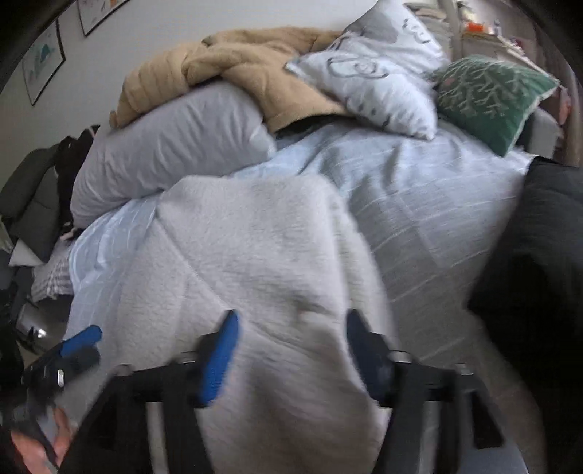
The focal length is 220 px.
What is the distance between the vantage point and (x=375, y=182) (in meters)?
0.315

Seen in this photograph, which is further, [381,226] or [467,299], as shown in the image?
[381,226]

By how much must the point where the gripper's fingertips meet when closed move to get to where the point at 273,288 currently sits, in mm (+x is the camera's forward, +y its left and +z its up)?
(19, 13, 14)

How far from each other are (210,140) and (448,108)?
579 mm

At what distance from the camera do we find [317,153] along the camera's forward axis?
17.34 inches

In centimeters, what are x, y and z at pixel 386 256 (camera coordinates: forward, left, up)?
(23.6, -10.6, -0.3)

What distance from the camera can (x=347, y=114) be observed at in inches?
16.91

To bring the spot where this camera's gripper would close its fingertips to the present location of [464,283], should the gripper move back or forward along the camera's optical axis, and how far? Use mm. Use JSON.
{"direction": "forward", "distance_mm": 33}

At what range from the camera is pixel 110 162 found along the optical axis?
0.434 metres

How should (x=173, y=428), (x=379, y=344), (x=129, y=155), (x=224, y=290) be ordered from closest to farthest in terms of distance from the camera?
(x=173, y=428) → (x=379, y=344) → (x=224, y=290) → (x=129, y=155)

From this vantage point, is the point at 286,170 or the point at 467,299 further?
the point at 286,170

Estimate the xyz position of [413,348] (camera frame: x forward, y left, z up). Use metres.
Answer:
(0.166, -0.109, -0.083)

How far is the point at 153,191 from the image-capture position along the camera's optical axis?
49.6cm

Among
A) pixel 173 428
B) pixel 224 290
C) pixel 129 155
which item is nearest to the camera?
pixel 173 428

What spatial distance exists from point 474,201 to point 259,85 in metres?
0.427

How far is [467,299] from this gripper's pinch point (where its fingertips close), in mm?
159

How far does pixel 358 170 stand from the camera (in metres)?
0.355

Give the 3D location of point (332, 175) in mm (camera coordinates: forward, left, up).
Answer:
(374, -72, 138)

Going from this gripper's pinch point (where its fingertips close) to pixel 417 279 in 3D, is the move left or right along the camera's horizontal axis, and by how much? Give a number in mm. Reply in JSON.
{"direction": "right", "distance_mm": 125}

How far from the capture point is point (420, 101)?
34.6cm

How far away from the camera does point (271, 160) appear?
1.431 ft

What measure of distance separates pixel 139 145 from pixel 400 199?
0.581 metres

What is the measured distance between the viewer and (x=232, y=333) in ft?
0.330

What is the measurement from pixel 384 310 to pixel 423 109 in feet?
1.446

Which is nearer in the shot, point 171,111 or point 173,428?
point 173,428

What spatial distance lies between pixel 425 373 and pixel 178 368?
0.291 feet

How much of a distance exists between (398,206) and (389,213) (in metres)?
0.016
